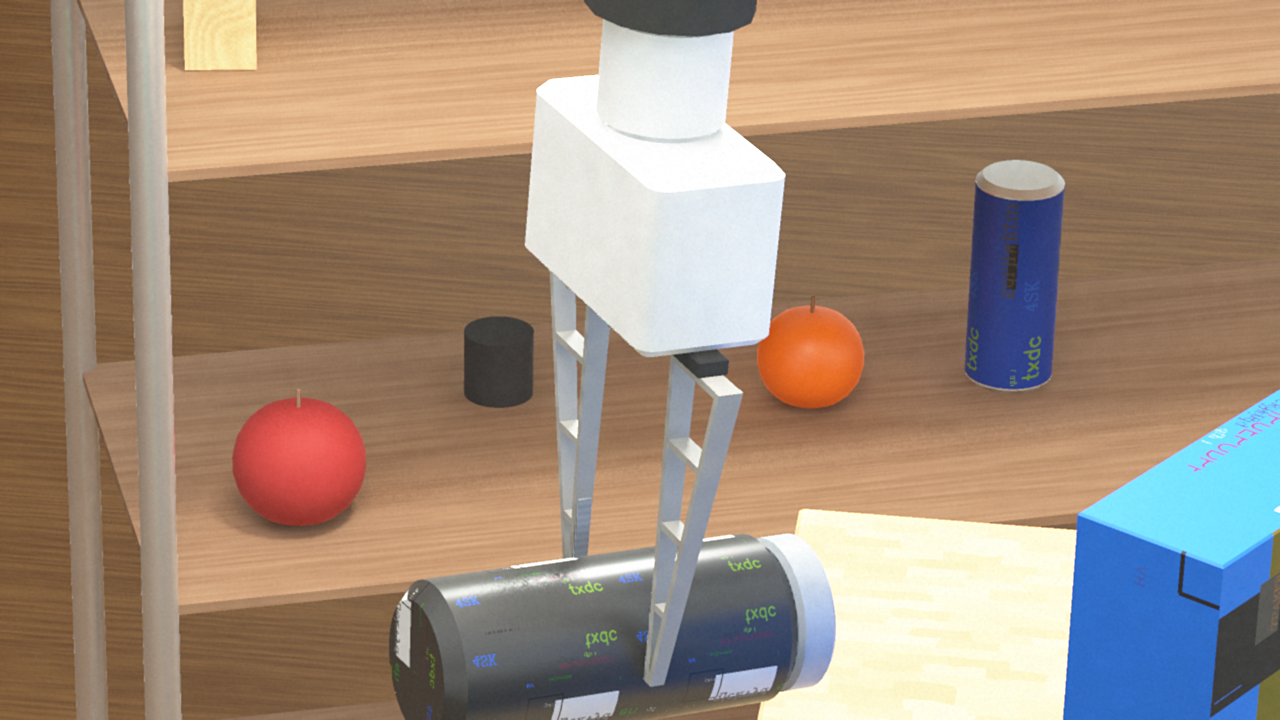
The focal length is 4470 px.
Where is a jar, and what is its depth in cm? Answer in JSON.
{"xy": [599, 635], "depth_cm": 152.8}
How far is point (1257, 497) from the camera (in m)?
1.395
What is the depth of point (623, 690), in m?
1.535
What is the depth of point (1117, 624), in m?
1.387
